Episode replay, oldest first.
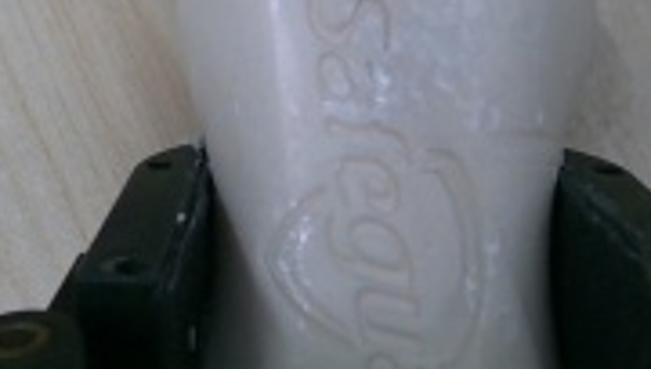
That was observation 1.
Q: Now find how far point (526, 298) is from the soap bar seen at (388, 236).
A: about 0.6in
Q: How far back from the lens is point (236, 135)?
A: about 3.0in
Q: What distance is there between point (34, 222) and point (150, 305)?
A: about 2.2in
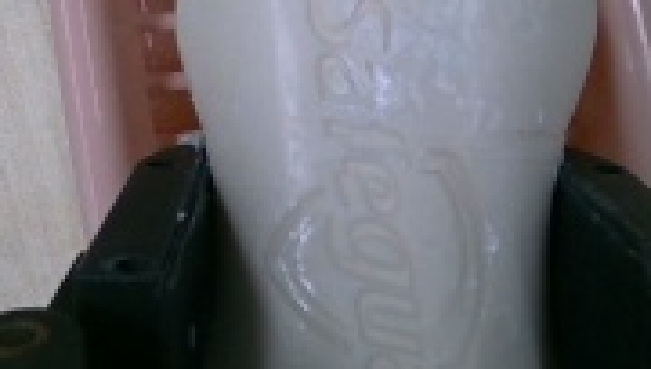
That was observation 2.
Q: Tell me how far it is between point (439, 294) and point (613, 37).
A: about 2.4in
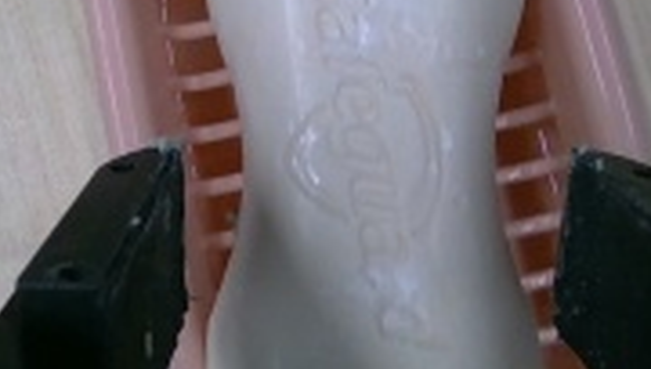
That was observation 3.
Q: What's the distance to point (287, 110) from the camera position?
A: about 4.3in
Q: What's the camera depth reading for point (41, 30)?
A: about 6.3in
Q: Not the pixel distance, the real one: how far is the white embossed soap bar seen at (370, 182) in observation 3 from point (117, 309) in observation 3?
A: about 1.8in
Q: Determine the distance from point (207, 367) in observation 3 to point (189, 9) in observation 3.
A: about 2.3in
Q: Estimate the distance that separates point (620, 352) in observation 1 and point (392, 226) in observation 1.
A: about 0.9in
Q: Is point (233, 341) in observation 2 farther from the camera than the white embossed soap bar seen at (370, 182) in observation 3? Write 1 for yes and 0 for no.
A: 0
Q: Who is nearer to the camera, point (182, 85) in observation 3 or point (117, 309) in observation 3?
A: point (117, 309) in observation 3
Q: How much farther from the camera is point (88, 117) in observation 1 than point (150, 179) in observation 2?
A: 1.1in
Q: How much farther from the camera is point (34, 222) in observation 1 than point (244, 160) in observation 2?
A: 1.6in
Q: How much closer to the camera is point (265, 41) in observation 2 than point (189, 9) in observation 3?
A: 2.3in
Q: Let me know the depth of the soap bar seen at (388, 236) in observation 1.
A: about 2.7in
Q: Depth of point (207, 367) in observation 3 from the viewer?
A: about 4.7in
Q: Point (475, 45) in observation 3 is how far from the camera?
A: about 4.4in
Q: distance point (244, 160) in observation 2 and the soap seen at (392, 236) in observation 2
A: about 0.6in
